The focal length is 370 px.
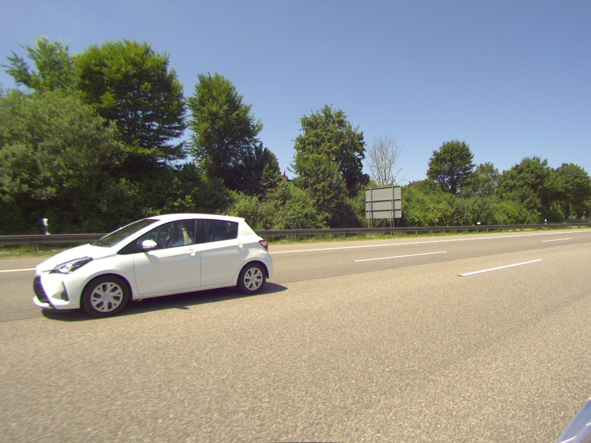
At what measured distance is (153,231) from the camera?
7.06 metres

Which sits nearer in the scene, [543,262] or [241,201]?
[543,262]

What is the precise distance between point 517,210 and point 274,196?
40.8m

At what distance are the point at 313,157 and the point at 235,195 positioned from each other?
7.36m

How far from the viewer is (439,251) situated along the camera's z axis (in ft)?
51.6

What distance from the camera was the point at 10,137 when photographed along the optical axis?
1878 centimetres

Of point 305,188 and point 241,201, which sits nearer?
point 241,201

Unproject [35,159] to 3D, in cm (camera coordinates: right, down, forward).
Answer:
(-1228, -284, 1770)

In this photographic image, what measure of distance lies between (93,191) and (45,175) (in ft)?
7.98

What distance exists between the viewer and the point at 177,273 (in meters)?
6.09

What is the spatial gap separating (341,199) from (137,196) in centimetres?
1533

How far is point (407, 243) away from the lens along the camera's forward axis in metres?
20.2

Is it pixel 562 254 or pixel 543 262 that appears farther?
pixel 562 254

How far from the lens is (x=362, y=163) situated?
38.0 m

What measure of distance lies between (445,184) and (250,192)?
100ft

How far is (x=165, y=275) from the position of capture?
5.91m

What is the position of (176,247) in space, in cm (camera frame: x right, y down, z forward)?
(-196, 42, 613)

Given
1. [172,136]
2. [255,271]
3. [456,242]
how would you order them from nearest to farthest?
[255,271] → [456,242] → [172,136]

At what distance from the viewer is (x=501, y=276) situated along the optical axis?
29.9 ft

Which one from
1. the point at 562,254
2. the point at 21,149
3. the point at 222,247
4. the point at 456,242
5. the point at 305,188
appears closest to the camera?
the point at 222,247

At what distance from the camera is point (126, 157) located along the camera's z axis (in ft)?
69.9

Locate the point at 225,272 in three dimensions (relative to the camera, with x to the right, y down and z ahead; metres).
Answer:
(-1.26, 0.88, 6.64)

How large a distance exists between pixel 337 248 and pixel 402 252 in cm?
311
